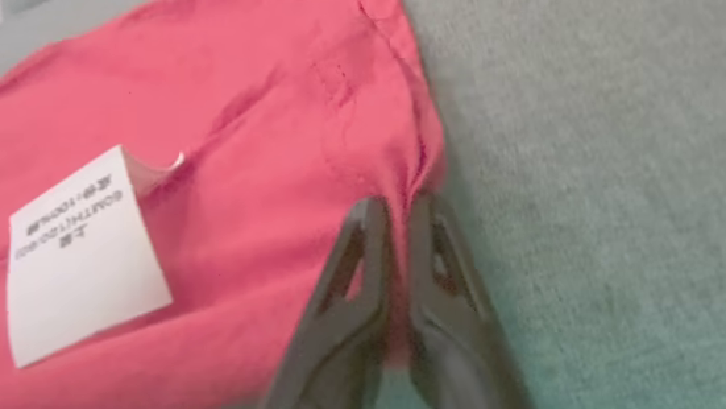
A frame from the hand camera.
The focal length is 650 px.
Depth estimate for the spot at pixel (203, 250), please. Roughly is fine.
164 mm
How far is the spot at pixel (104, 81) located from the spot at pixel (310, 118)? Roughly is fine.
108 mm
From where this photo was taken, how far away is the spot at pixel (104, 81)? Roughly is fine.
250 mm
